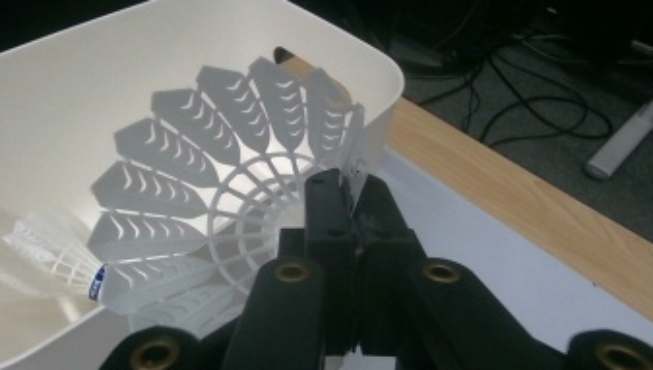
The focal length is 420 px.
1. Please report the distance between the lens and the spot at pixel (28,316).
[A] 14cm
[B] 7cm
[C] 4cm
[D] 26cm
[D] 26cm
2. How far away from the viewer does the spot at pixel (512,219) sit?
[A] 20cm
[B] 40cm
[B] 40cm
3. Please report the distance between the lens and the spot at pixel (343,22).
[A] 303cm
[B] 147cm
[B] 147cm
